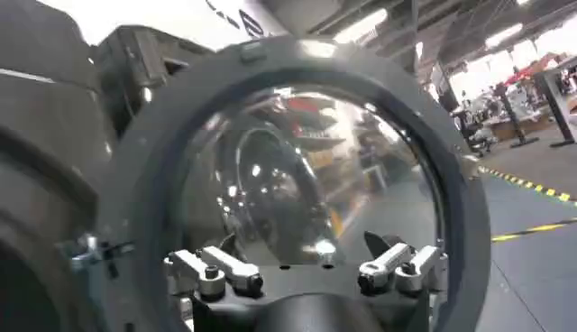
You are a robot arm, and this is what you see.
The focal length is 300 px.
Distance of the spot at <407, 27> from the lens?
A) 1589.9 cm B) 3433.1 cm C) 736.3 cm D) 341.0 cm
C
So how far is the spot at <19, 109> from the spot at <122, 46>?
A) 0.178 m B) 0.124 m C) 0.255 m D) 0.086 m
C
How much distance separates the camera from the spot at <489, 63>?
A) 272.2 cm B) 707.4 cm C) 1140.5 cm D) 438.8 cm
B
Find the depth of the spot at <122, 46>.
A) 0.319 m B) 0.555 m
B
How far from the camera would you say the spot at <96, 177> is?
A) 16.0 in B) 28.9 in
A
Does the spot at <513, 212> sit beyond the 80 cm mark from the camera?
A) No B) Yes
B
